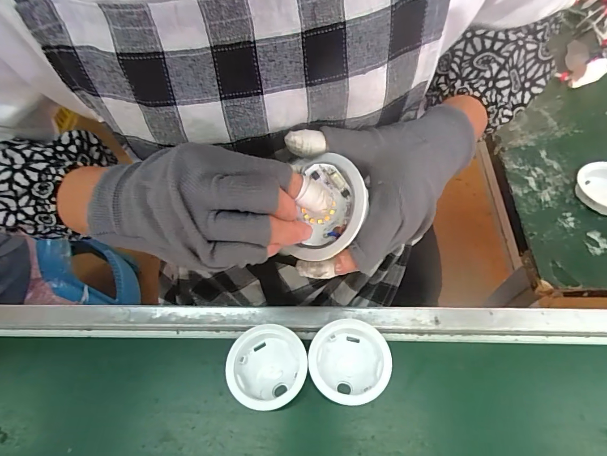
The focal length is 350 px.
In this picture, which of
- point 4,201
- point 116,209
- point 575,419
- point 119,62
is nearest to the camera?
point 119,62

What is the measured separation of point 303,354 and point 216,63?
9.66 inches

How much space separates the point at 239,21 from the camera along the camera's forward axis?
0.195 m

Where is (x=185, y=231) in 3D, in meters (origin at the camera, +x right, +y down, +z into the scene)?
(-0.063, 0.002, 0.188)

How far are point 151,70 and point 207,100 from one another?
34mm

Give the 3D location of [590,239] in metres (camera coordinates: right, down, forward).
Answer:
(0.336, 0.013, 0.416)

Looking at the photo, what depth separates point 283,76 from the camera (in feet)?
0.697

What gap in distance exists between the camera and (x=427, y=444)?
30.2cm

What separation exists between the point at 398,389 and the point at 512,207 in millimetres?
286

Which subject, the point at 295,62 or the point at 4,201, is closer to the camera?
the point at 295,62

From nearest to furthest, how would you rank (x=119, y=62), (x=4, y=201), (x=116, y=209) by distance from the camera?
(x=119, y=62)
(x=116, y=209)
(x=4, y=201)

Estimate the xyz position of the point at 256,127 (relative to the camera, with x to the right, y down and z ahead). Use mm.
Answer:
(-31, -65, 231)

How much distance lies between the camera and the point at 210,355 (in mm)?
356

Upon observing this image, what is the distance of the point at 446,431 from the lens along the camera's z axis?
30.7cm

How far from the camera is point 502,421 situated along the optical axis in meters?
0.309

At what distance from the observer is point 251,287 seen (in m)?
0.412

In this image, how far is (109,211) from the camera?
227 mm

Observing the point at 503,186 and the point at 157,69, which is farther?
the point at 503,186

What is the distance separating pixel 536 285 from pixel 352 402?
0.845ft

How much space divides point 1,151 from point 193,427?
272 mm

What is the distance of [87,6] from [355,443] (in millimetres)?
358

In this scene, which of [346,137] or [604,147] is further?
[604,147]

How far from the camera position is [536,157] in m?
0.483
